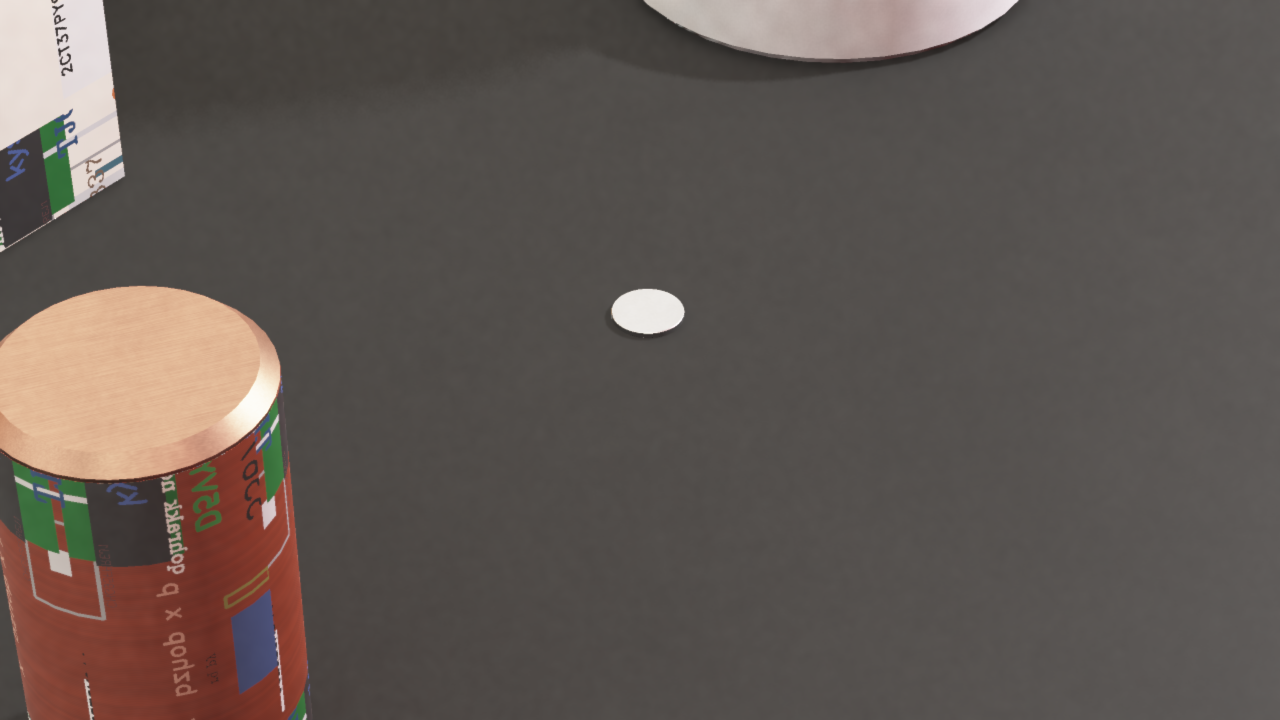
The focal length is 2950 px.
- point (255, 644) camera distance: 66.1 cm
- the coin seen at (647, 313) camera distance: 85.2 cm
- point (657, 294) camera distance: 85.9 cm
- point (380, 710) camera distance: 72.8 cm
- point (309, 554) camera distance: 77.3 cm
- point (76, 673) camera distance: 65.4 cm
- depth of point (35, 703): 67.4 cm
- point (780, 675) distance from viewpoint: 73.8 cm
